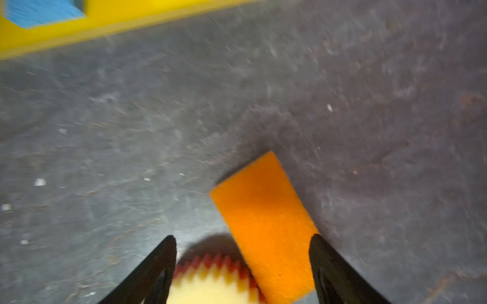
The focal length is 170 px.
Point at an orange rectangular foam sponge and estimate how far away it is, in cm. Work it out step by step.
Pixel: (273, 229)
Endpoints: (240, 249), (307, 212)
Size in the image = √((307 − 240)² + (249 − 212)²) = 77 px
Physical size ≈ 6.8 cm
Distance = focal length × physical size / size in the image = 170 × 6.8 / 77 = 15.0 cm
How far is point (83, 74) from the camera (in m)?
0.19
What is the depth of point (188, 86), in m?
0.18
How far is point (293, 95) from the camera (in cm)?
17.7
